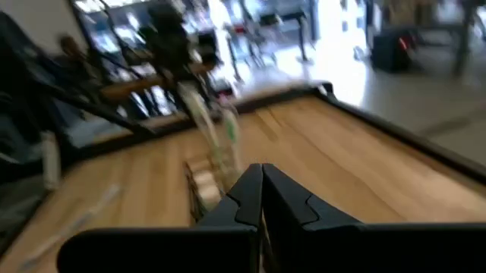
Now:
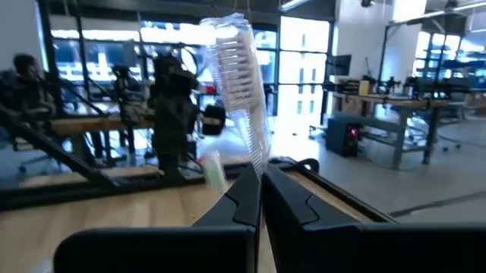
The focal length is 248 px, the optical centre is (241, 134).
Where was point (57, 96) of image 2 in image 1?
[101, 68]
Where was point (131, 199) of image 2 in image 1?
[167, 141]
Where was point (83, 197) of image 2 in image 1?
[132, 145]
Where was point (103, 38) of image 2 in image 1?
[131, 1]
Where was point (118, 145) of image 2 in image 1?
[166, 103]
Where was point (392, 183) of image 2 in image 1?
[452, 95]
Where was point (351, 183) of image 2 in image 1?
[401, 102]
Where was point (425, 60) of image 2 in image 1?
out of view
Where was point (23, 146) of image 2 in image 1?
[87, 114]
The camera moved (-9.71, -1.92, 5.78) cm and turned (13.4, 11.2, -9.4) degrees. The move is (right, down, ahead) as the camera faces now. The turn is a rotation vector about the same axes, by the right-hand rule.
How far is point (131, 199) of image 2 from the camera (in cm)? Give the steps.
Match in image 1: (167, 141)
Lens distortion: small
Without the rotation = (167, 141) rotated by (-13.4, -11.2, 9.4) degrees = (102, 185)
Shift in x = 102 − 131 = -29 px
Pixels from centre = 102 − 241 = -139 px
Depth = (focal length × move right − pixels from centre × move ahead) / shift = (248 × (-9.71) − (-139) × 5.78) / (-29) = (-2408.08 − (-803.42)) / (-29) = -1604.66 / (-29) = 55.3 cm
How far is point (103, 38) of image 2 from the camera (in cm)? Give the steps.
Match in image 1: (131, 1)
Lens distortion: small
Without the rotation = (131, 1) rotated by (-13.4, -11.2, 9.4) degrees = (102, 40)
Shift in y = 40 − 38 = 2 px, too small to triangulate
Depth by eye ≈ 359.3 cm
